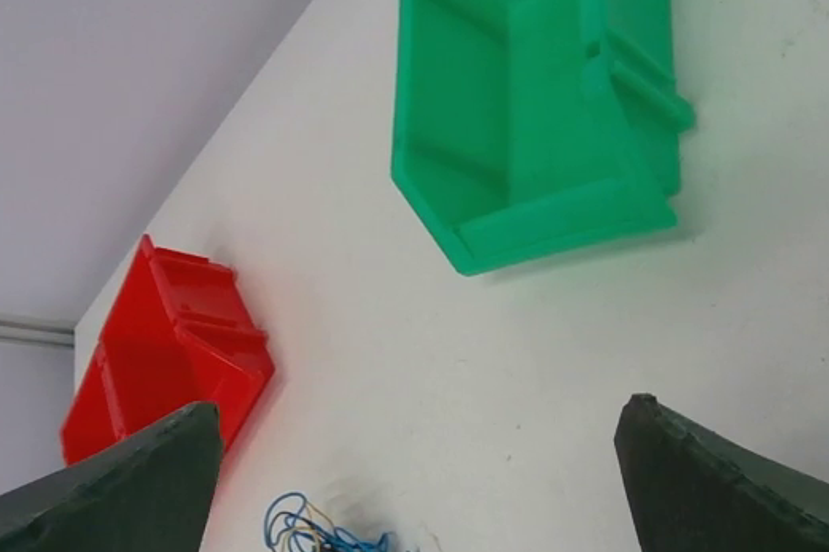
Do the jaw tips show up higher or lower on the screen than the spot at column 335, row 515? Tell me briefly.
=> In the photo, the jaw tips appear higher than the spot at column 335, row 515.
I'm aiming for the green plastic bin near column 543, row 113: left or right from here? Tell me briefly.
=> Hmm, right.
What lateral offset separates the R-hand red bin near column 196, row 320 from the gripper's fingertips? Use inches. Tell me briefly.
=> 6.7 inches left, more or less.
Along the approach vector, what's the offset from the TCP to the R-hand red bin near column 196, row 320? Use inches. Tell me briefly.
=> It's 9.8 inches.
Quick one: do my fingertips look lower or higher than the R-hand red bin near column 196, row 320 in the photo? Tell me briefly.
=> In the photo, the fingertips appear lower than the R-hand red bin near column 196, row 320.
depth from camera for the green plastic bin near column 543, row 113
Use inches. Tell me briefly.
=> 14.7 inches from the camera.
